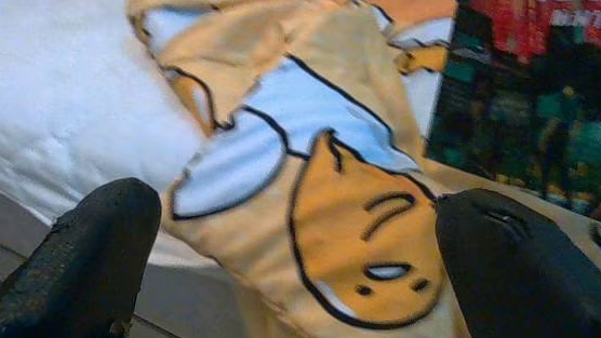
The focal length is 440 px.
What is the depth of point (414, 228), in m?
0.305
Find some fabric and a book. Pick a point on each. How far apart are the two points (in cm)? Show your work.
Fabric: at (305, 192), depth: about 33.4 cm
Book: at (521, 111), depth: about 30.0 cm
Difference in the image plane: about 15.5 cm
Depth difference = 33.4 - 30.0 = 3.4 cm
Total distance = sqrt(difference in the image plane^2 + depth difference^2) = sqrt(15.5^2 + 3.4^2) = 15.9 cm
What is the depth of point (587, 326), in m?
0.061
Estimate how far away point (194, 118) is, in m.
0.496
